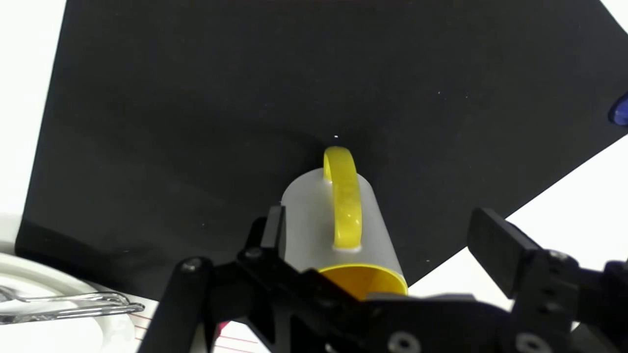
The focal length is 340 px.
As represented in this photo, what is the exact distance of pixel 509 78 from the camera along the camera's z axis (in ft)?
0.749

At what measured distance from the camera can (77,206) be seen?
0.278 m

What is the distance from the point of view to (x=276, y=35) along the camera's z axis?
203 millimetres

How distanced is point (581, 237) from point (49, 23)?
0.476m

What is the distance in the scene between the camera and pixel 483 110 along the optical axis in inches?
9.55

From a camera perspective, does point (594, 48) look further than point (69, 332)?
No

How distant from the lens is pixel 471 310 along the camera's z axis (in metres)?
0.083

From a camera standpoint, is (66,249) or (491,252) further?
(66,249)

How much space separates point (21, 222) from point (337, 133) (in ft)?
0.915

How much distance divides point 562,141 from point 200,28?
10.98 inches

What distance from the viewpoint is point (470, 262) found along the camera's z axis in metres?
0.359

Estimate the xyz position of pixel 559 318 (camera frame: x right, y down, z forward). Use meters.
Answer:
(0.058, 0.033, 0.078)

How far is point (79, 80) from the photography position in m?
0.214

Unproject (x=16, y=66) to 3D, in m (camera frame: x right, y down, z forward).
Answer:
(-0.180, -0.068, 0.207)

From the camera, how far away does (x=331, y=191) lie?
0.236 m

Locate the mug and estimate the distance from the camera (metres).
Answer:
(309, 220), 0.222 metres

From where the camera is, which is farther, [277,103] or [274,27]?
[277,103]

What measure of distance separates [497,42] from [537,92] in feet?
0.177
